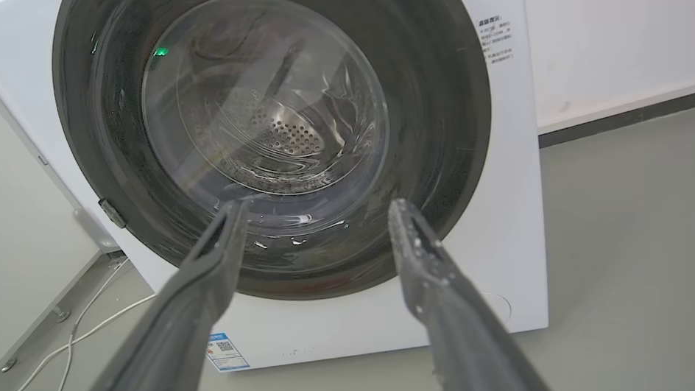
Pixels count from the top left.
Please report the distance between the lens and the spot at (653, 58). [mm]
about 924 millimetres

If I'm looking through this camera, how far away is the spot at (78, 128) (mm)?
about 403 millimetres

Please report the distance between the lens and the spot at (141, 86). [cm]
about 39.8 centimetres

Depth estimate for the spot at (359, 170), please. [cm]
about 46.8 centimetres

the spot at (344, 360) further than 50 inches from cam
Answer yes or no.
no

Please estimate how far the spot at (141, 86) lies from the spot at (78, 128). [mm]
about 97 millimetres

